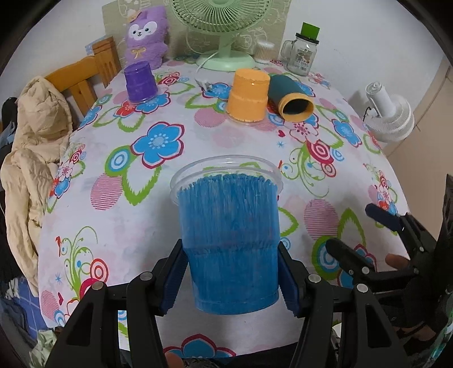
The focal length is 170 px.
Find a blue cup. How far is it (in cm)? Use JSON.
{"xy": [229, 240], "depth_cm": 8.2}
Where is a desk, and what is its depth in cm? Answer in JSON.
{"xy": [141, 221], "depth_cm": 18.5}
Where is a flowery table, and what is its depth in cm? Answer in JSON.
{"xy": [158, 169], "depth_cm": 21.7}
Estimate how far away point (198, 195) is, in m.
0.09
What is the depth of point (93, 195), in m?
0.19
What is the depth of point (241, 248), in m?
0.08
